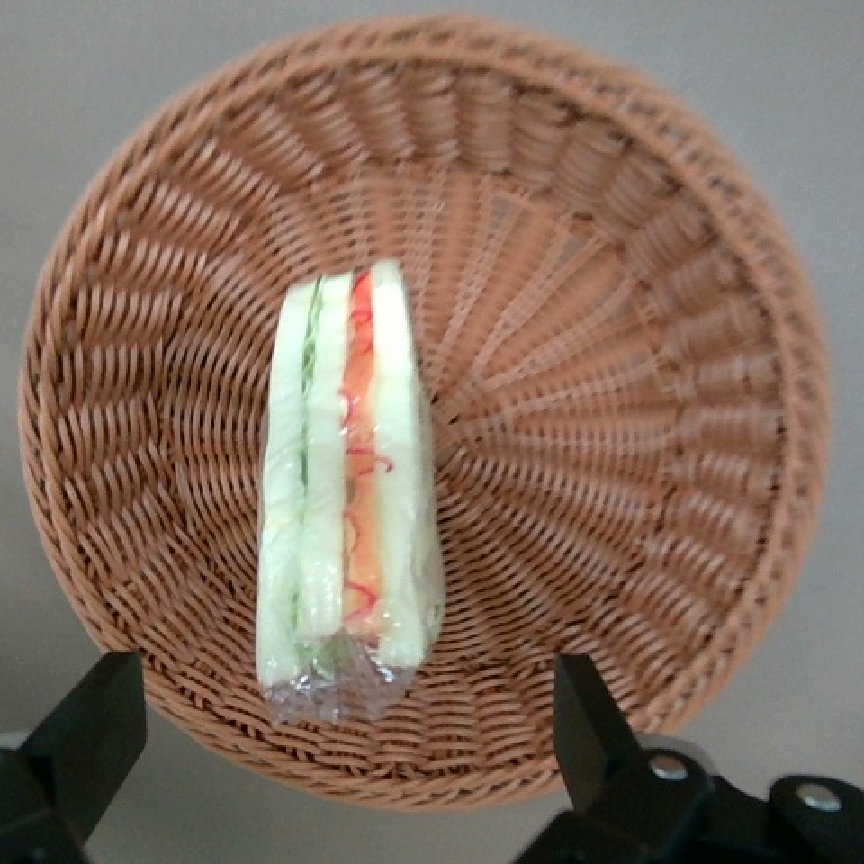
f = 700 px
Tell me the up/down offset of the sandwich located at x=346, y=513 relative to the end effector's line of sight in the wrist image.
0.9in up

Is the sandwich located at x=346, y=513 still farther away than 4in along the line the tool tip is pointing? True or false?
False

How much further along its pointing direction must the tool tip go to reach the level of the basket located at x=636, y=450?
~5.1in

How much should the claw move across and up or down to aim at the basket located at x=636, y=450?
4.3in right / 1.1in up

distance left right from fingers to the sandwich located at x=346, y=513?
0.2in left

